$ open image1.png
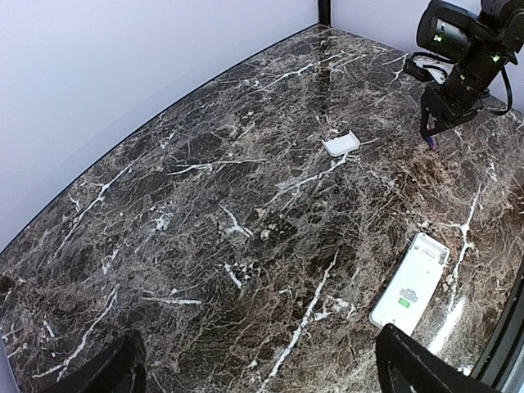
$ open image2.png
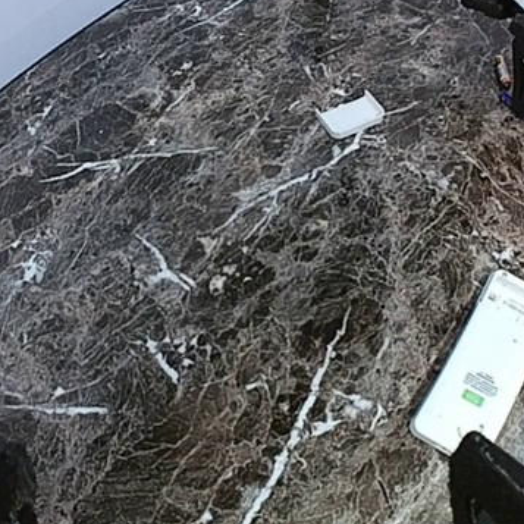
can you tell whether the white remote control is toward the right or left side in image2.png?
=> right
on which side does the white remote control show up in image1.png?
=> right
